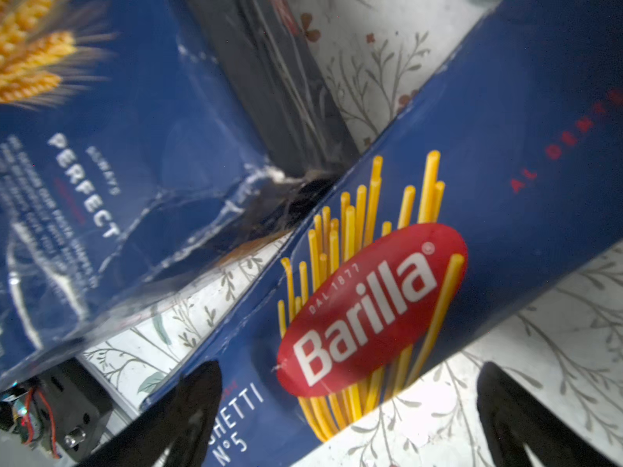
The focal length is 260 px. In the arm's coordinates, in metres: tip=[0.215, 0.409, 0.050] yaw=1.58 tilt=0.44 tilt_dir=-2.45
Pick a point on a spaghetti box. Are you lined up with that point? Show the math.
Spaghetti box: pixel (494, 169)
Going straight down, the gripper lands at: (346, 376)
Error right in the image: about 0.043 m
Error up in the image: about 0.068 m
Image right, in the arm's axes = (cos(yaw), sin(yaw)) = (cos(1.58), sin(1.58)) = (-0.009, 1.000)
Image up, in the arm's axes = (-sin(yaw), cos(yaw)) = (-1.000, -0.009)
Move = error right * image right + error up * image up = 0.043 * (-0.009, 1.000) + 0.068 * (-1.000, -0.009) = (-0.068, 0.042) m
New position = tip + move = (0.215, 0.409) + (-0.068, 0.042) = (0.147, 0.451) m
Distance to move = sqrt((-0.068)^2 + 0.042^2) = 0.080 m
Lined up (within 0.02 m)? 0.080 >= 0.02, so no
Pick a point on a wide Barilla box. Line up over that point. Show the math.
Wide Barilla box: pixel (122, 154)
Going straight down, the gripper lands at: (346, 376)
Error right in the image: about -0.045 m
Error up in the image: about 0.070 m
Image right, in the arm's axes = (cos(yaw), sin(yaw)) = (cos(1.58), sin(1.58)) = (-0.009, 1.000)
Image up, in the arm's axes = (-sin(yaw), cos(yaw)) = (-1.000, -0.009)
Move = error right * image right + error up * image up = -0.045 * (-0.009, 1.000) + 0.070 * (-1.000, -0.009) = (-0.070, -0.046) m
New position = tip + move = (0.215, 0.409) + (-0.070, -0.046) = (0.145, 0.363) m
Distance to move = sqrt((-0.070)^2 + (-0.046)^2) = 0.084 m
Lined up already (within 0.02 m)? 0.084 >= 0.02, so no
